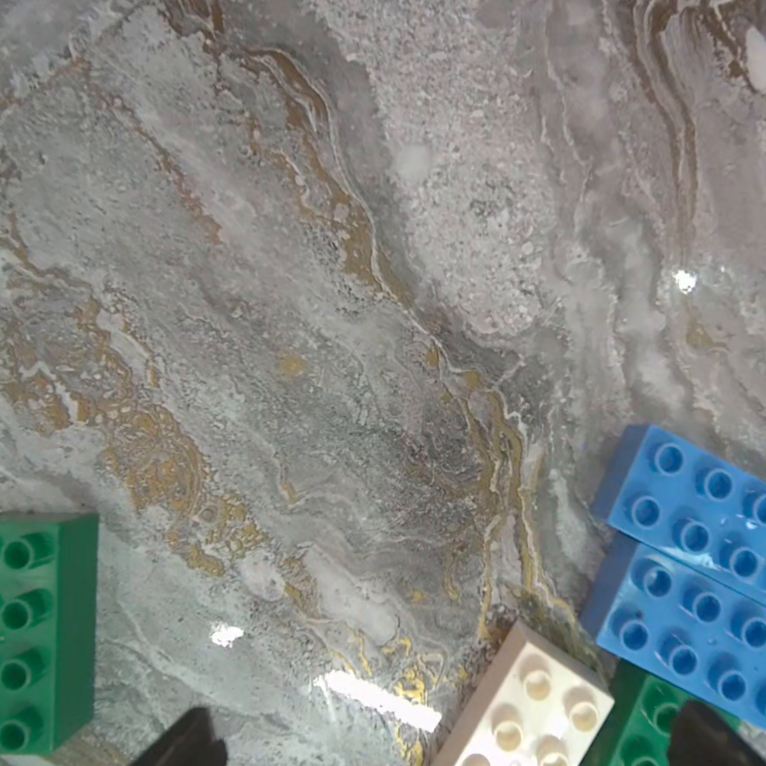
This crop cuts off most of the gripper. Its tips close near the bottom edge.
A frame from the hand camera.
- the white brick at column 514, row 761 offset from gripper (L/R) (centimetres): 2.0 right
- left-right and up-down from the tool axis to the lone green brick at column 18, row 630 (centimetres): 12.1 left and 2.5 down
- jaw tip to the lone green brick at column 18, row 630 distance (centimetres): 13.2
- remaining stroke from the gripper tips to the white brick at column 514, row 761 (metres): 0.034
